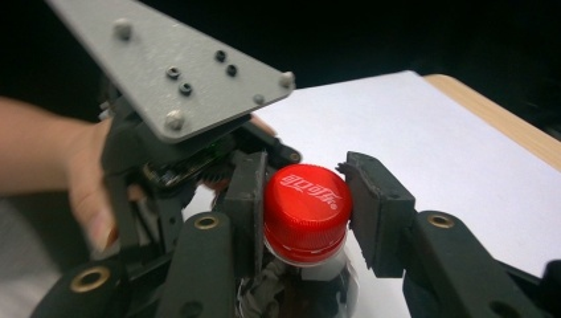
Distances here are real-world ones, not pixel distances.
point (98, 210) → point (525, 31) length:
152.9 centimetres
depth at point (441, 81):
56.8 centimetres
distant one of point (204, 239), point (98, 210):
Point (98, 210)
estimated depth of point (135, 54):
10.0 centimetres
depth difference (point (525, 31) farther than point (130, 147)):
99.1 centimetres
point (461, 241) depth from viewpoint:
6.1 centimetres
